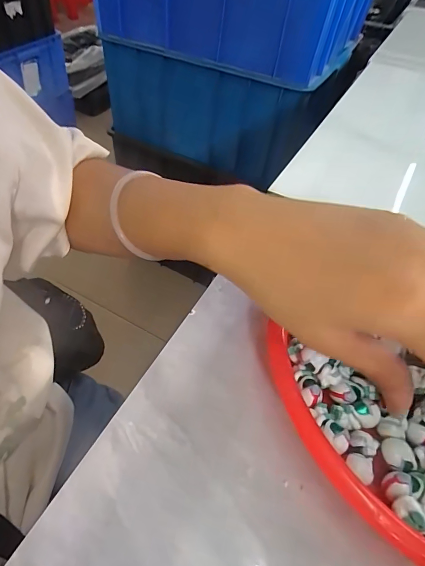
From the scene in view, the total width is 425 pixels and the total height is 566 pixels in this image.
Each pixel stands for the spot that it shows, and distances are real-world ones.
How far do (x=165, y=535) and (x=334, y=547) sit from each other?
76 mm

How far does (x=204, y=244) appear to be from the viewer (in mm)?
183

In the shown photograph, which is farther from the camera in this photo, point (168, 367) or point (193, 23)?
point (193, 23)

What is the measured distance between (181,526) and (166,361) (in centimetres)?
8.3

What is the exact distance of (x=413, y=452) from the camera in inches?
7.17

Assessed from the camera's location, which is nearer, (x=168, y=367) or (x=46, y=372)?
(x=168, y=367)

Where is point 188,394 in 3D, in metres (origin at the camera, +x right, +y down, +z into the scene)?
(-0.016, 0.064, 0.200)

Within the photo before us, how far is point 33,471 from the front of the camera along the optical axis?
0.269 meters

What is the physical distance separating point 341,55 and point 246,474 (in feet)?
3.329

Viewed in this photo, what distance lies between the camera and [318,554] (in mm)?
162

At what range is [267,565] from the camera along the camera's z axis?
156mm

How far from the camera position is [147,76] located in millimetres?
850

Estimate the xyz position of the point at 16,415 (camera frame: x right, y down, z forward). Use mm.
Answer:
(-145, 98, 243)

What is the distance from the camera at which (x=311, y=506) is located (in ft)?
0.571

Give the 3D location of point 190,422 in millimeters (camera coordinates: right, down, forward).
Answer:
(-14, 76, 190)

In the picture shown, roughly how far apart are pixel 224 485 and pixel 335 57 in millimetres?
986

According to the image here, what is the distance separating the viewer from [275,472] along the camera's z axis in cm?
18.1

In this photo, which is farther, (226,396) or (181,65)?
(181,65)

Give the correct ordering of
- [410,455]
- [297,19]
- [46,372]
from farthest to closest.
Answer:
[297,19] > [46,372] > [410,455]

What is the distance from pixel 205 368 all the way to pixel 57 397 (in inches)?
6.60

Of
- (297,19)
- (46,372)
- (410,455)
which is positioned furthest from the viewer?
(297,19)

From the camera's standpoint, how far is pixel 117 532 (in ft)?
0.507

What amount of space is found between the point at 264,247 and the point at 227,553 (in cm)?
13.8
